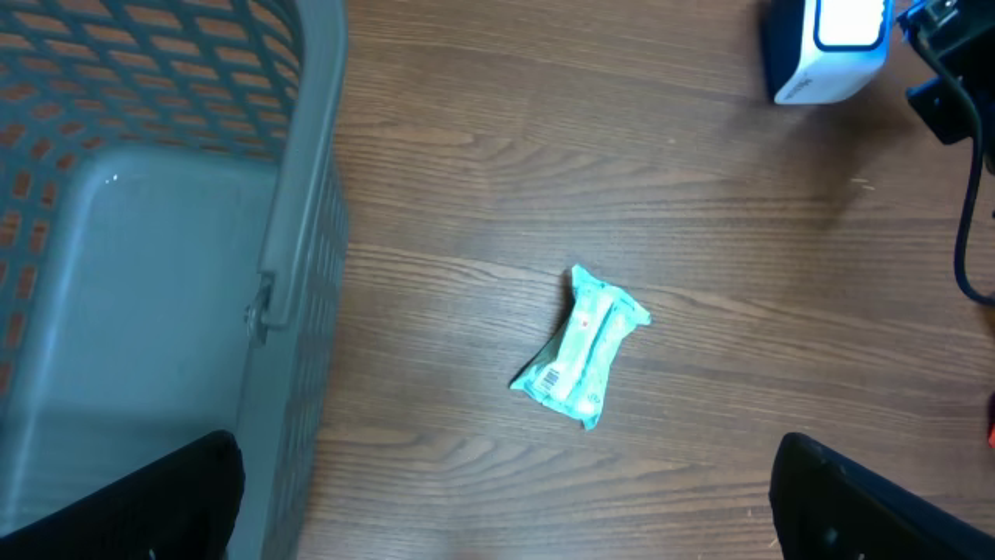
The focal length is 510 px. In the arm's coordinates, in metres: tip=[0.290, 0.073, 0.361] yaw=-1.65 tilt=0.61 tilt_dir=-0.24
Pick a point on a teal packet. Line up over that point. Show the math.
Teal packet: at (565, 375)
Going straight down, the gripper lands at: (451, 377)
Offset right in the image ≈ 0.099 m
Offset up in the image ≈ 0.004 m
Image right, in the arm's axes = (cos(yaw), sin(yaw)) = (cos(-1.65), sin(-1.65)) = (-0.079, -0.997)
Image up, in the arm's axes = (-sin(yaw), cos(yaw)) = (0.997, -0.079)
Move = offset right × image right + offset up × image up = 0.099 × (-0.079, -0.997) + 0.004 × (0.997, -0.079) = (-0.004, -0.099) m
Goal = tip + move = (0.290, 0.073) + (-0.004, -0.099) = (0.286, -0.026) m
Length of the move = √((-0.004)² + (-0.099)²) = 0.099 m
Lined up already (within 0.02 m)? 0.099 ≥ 0.02, so no
